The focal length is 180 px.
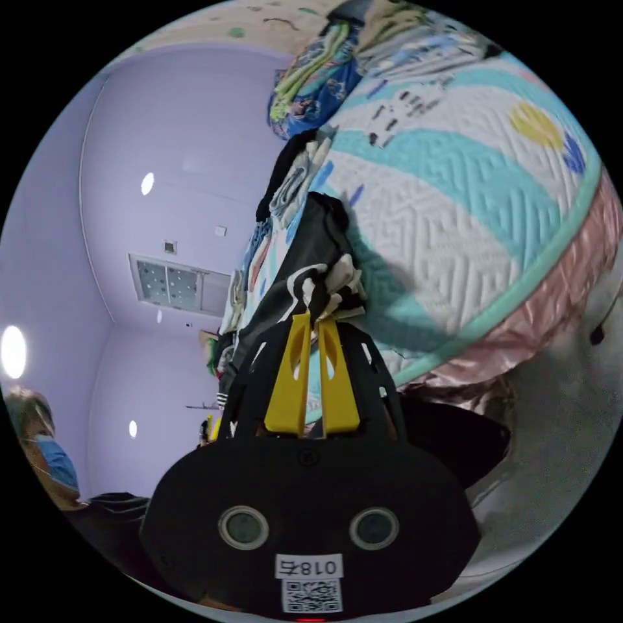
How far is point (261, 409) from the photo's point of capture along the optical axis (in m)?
0.064

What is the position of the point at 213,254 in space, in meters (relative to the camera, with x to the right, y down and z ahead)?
(-1.157, -0.744, 1.855)

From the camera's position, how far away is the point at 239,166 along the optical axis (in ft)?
3.877

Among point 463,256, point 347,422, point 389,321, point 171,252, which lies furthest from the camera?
point 171,252

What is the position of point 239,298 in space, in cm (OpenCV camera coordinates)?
(-45.0, -12.0, 105.0)

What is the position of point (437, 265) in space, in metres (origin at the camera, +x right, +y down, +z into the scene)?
(0.097, -0.042, 0.123)

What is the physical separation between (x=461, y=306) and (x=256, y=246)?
33.19 inches

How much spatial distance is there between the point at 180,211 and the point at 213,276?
3.024 ft

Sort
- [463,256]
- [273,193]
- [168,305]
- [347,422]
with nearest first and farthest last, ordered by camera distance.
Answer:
[347,422] → [463,256] → [273,193] → [168,305]

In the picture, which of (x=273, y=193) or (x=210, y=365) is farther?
(x=210, y=365)

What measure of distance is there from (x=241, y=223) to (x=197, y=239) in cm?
54.2

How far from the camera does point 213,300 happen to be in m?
2.457

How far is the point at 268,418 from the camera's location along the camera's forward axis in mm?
61

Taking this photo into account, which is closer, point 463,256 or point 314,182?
point 463,256

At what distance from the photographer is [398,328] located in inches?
6.34

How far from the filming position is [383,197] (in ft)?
0.537

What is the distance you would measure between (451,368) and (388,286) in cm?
11.0

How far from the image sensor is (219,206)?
1.445 m

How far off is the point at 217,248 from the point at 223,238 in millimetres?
165

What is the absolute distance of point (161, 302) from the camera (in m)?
2.255

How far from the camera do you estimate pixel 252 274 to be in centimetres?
86.0

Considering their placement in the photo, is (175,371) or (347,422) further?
(175,371)

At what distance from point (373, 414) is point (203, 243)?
88.47 inches
